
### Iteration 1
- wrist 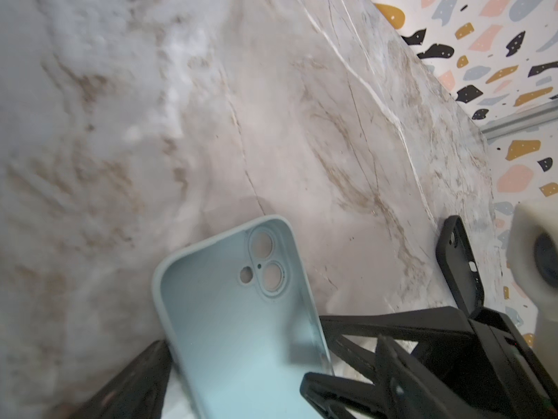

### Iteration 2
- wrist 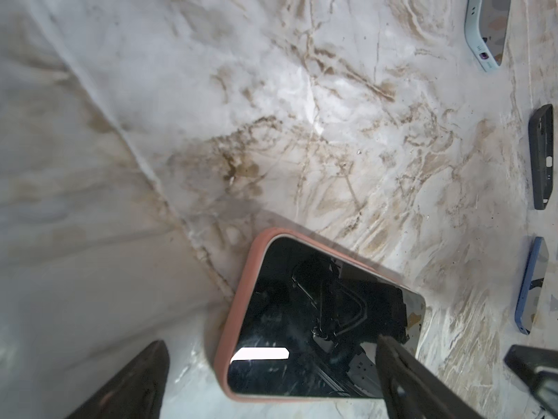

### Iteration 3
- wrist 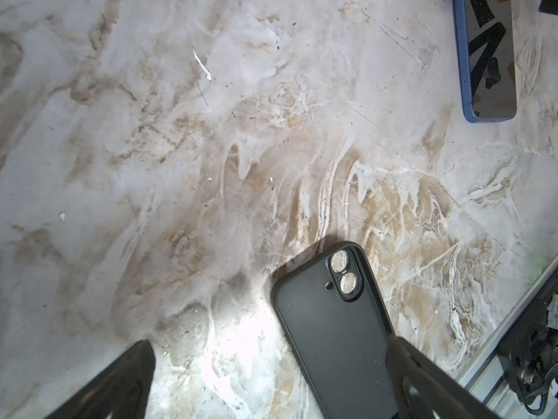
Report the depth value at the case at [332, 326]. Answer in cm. 17.2 cm.
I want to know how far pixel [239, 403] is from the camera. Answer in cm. 14.4 cm.
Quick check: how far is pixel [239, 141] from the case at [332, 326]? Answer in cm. 13.9 cm.
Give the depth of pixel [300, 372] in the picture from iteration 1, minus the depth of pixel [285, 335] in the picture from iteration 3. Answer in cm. -2.3 cm.
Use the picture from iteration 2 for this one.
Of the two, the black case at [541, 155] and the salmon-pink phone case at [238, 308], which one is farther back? The black case.
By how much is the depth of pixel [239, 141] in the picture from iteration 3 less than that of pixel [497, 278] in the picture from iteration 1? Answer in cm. 30.4 cm.
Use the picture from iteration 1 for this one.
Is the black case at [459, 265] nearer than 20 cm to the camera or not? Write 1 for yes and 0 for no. 0
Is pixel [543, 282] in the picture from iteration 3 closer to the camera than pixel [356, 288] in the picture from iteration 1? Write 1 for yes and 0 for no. 0
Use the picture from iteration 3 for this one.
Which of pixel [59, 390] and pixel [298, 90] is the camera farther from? Pixel [298, 90].
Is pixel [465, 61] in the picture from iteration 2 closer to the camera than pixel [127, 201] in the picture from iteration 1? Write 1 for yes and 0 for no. 0
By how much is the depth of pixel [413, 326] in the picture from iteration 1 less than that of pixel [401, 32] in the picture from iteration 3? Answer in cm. 8.4 cm.
